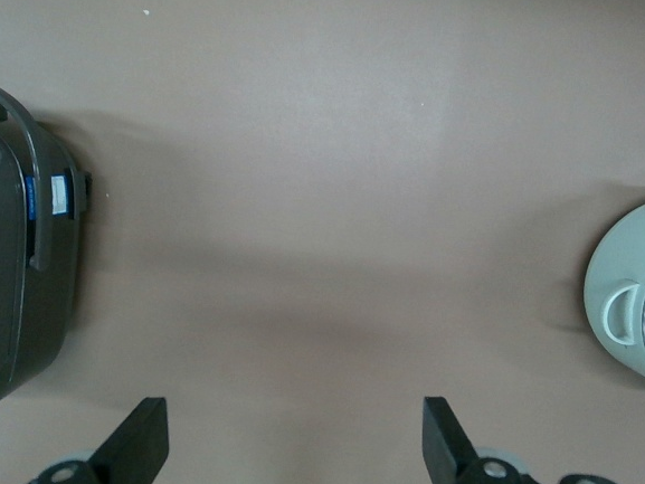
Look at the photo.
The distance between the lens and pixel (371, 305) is 60.5 centimetres.
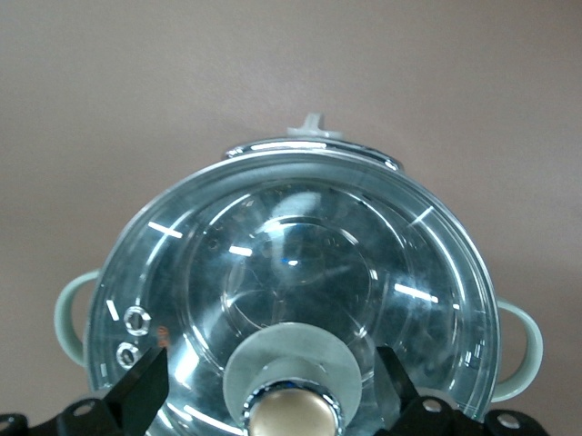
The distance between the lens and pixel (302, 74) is 31.0 centimetres.
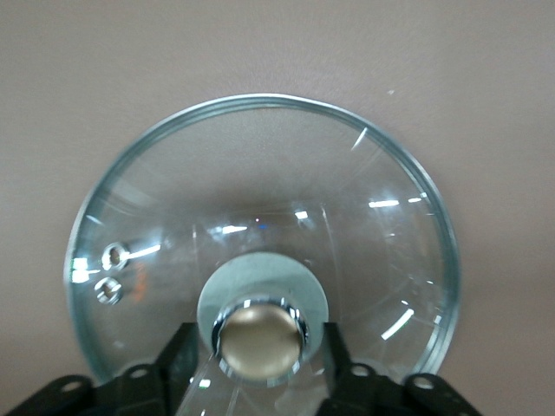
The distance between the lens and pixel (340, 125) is 19.6 centimetres.
